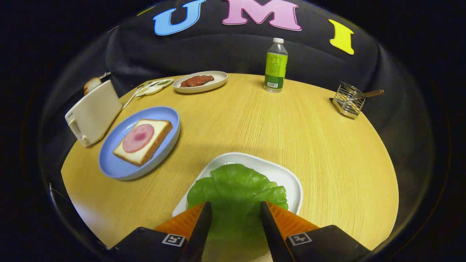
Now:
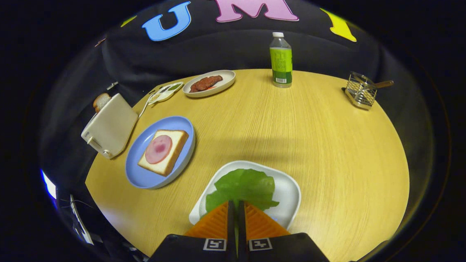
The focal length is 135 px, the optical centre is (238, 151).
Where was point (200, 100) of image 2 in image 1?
[189, 96]
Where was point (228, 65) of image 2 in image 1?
[221, 68]
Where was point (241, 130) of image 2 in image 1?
[229, 126]
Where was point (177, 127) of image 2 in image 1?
[162, 117]
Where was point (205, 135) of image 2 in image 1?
[190, 128]
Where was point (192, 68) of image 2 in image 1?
[185, 67]
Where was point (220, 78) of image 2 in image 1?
[212, 78]
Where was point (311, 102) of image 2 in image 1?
[300, 108]
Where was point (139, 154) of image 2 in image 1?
[117, 141]
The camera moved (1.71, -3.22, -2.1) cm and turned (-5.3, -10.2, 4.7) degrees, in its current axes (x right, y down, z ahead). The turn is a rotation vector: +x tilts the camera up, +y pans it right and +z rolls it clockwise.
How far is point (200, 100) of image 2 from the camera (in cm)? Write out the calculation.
In image 1: (189, 96)
Lens distortion: too large to triangulate
Estimated depth ≈ 38.3 cm
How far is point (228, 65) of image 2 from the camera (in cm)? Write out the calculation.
In image 1: (221, 68)
Lens distortion: too large to triangulate
Estimated depth ≈ 52.3 cm
